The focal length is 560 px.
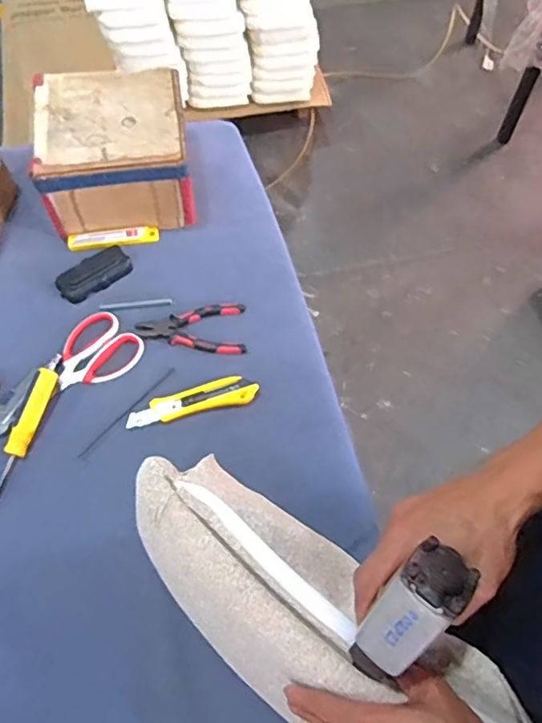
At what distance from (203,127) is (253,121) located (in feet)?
3.898

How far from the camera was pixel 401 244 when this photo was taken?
182.0cm

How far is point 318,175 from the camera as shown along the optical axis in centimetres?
201.8

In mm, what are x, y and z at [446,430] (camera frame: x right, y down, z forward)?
(484, 191, 1533)

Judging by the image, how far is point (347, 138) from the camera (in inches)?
82.89

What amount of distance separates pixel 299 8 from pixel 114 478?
5.635ft

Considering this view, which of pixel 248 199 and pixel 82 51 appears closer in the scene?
pixel 248 199

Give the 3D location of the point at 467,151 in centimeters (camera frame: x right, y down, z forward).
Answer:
(74.4, -79.6, 211.4)

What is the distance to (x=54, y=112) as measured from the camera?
0.813m

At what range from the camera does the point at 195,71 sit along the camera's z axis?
6.195ft

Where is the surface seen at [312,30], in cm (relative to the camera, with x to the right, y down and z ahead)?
(13.7, -109.9, 185.1)

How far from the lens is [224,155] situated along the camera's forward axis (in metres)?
0.977

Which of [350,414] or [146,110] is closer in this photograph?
[146,110]

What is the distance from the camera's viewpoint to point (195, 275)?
2.732 feet

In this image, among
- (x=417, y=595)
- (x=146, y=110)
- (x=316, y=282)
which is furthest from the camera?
(x=316, y=282)

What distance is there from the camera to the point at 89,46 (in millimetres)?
2134

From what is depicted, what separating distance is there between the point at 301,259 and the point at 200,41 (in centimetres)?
77.8

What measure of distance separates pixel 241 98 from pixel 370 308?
3.047 feet

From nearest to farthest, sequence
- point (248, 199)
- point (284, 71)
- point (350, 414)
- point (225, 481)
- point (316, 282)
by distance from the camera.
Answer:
point (225, 481), point (248, 199), point (350, 414), point (316, 282), point (284, 71)

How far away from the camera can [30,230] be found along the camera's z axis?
2.804 ft

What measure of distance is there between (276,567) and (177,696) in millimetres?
268

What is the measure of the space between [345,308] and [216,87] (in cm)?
92.4

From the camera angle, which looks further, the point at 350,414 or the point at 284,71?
the point at 284,71
